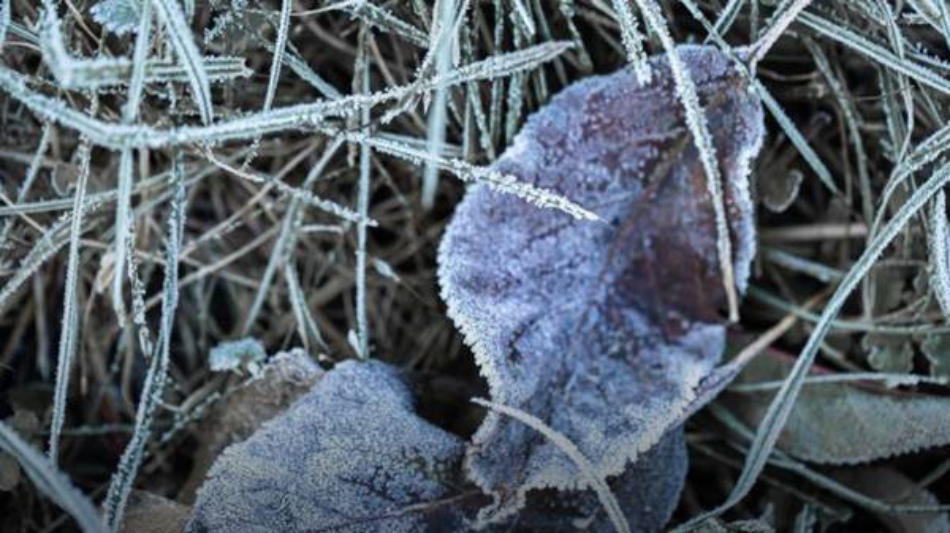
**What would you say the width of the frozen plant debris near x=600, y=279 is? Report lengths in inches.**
1.7

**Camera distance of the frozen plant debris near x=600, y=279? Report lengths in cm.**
22.2

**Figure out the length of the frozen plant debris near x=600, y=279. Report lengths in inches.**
3.0

